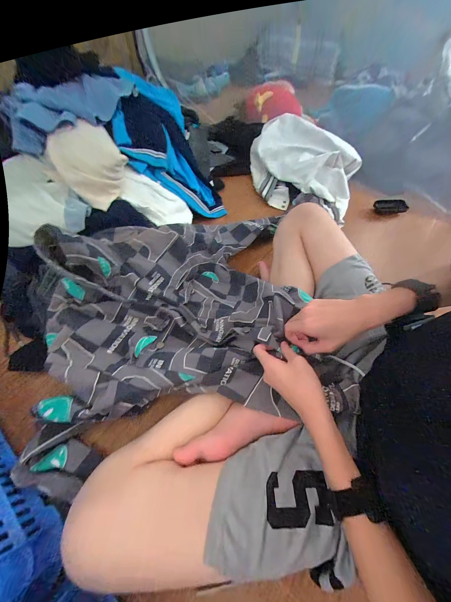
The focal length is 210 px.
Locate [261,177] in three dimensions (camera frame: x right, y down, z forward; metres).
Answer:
(0.133, -0.464, 0.787)

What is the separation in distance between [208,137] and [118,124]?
0.456 m

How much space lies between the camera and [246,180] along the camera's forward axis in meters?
0.790

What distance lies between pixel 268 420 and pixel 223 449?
0.268 feet

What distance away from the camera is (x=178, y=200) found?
0.586 m

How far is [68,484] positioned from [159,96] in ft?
3.118

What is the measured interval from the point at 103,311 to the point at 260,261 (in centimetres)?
38.9

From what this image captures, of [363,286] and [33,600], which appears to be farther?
[363,286]

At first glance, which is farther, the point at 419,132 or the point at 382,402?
the point at 419,132

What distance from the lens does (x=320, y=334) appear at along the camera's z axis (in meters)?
0.340

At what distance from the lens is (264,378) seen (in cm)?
35.2

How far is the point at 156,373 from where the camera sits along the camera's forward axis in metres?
0.362

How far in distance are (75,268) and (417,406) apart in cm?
57.6

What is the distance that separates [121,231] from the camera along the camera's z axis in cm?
46.1

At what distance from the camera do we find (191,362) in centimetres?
38.4

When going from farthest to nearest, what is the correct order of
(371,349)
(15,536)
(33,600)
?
1. (371,349)
2. (15,536)
3. (33,600)

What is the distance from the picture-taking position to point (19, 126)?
44.0cm

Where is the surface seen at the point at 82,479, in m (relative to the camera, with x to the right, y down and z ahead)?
(-0.221, 0.275, 0.325)

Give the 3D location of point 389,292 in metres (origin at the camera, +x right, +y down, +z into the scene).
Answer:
(0.261, -0.013, 0.333)

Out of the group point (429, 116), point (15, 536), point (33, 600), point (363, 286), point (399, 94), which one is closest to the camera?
point (33, 600)

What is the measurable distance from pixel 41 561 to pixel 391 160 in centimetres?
137.5

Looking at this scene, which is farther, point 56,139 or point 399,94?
point 399,94

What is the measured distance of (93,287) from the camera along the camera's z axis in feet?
1.307
